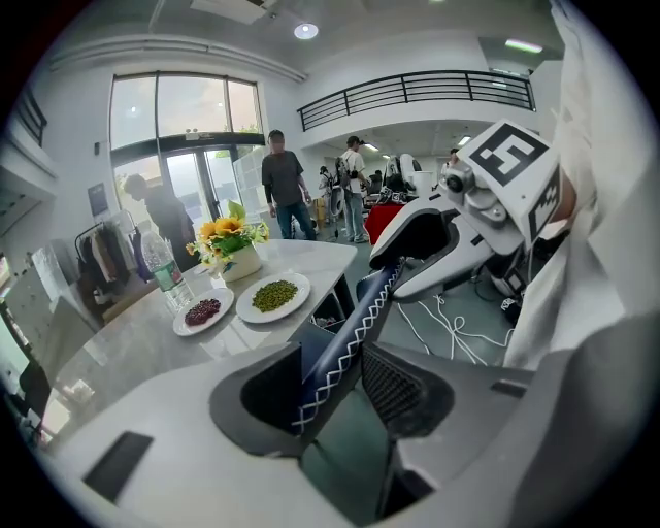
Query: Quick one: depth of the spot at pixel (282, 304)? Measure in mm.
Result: 273 mm
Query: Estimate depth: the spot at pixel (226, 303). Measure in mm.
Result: 291 mm
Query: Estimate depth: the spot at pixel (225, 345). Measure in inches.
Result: 8.1 in
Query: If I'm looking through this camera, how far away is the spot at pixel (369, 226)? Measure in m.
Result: 1.196 m
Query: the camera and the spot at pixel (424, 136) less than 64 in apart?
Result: no
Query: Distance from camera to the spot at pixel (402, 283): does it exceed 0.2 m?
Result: no
